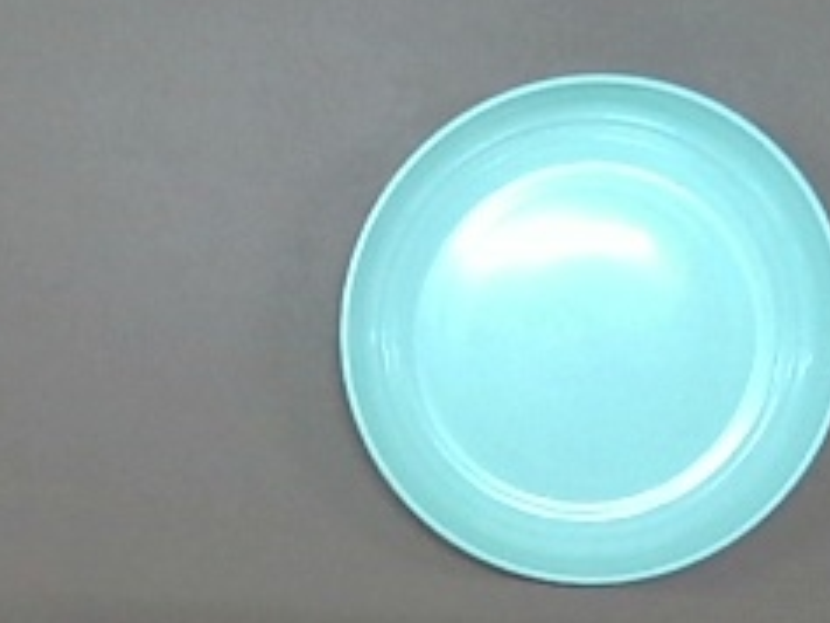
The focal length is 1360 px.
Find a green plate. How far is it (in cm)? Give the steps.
Position in the image: (597, 299)
Edge pixels: (414, 511), (775, 150)
Apparent size = √((775 − 414)² + (511 − 150)²) = 511 px
Real size ≈ 19.7 cm
Distance = focal length × real size / apparent size = 1360 × 19.7 / 511 = 52.4 cm
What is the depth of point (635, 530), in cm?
54.8
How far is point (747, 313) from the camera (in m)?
0.540
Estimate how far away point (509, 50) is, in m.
0.542
